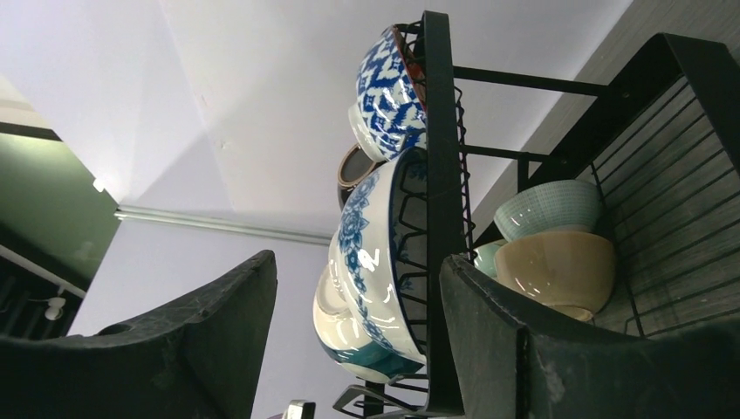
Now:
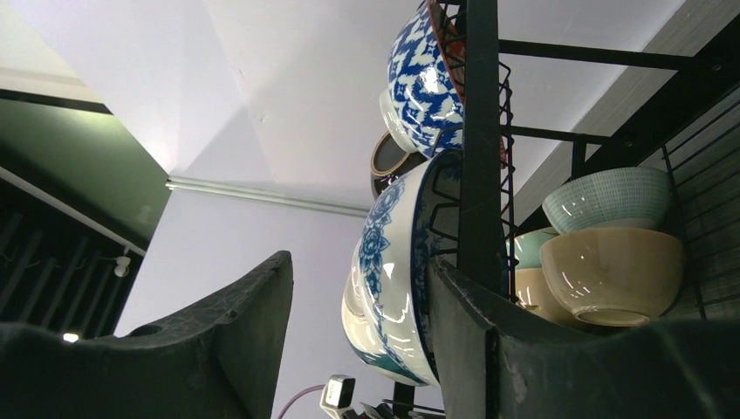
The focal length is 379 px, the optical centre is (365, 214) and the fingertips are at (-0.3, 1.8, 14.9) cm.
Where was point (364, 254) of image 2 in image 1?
[344, 236]
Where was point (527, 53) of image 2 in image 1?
[477, 79]
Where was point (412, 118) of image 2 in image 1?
[379, 126]
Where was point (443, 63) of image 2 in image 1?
[407, 76]
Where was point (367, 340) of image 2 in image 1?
[339, 339]
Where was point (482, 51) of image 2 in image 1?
[439, 69]
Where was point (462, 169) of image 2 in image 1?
[427, 166]
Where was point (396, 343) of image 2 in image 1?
[380, 323]
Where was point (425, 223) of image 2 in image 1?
[396, 216]
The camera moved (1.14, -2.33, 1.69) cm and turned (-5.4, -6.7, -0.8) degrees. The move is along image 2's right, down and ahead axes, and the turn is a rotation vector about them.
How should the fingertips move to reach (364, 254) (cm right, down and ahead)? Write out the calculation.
Same point in image 1: (344, 236)
Lens distortion: small
Corrected for the turn = (344, 236) rotated by (5.4, 6.7, 0.8) degrees = (388, 200)
Shift in y = 200 - 254 = -54 px
Pixels from centre = 200 - 214 = -14 px
Depth = (focal length * move down - pixels from centre * move ahead) / shift = (379 * (-2.33) - (-14) * 1.69) / (-54) = (-883.07 - (-23.66)) / (-54) = -859.41 / (-54) = 15.9 cm
Right of the camera = (x - centre x) * depth / focal length = (364 - 365) * 15.9 / 379 = 0.0 cm
Down from the camera = (y - centre y) * depth / focal length = (254 - 214) * 15.9 / 379 = 1.7 cm
Offset = (right, down, depth) - fingertips = (0.0, 1.7, 15.9) - (-0.3, 1.8, 14.9) = (0.3, -0.1, 1.0) cm
Would closing now pinch that exact spot? maybe
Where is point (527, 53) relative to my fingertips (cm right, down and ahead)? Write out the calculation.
Same point in image 1: (477, 79)
Lens distortion: small
Corrected for the turn = (477, 79) rotated by (5.4, 6.7, 0.8) degrees = (535, 32)
Shift in y = 32 - 53 = -21 px
Pixels from centre = 32 - 214 = -182 px
Depth = (focal length * move down - pixels from centre * move ahead) / shift = (379 * (-2.33) - (-182) * 1.69) / (-21) = (-883.07 - (-307.58)) / (-21) = -575.49 / (-21) = 27.4 cm
Right of the camera ~ 11.9 cm
Down from the camera ~ -11.7 cm
Offset = (right, down, depth) - fingertips = (11.9, -11.7, 27.4) - (-0.3, 1.8, 14.9) = (12.2, -13.5, 12.5) cm
Would closing now pinch that exact spot? no
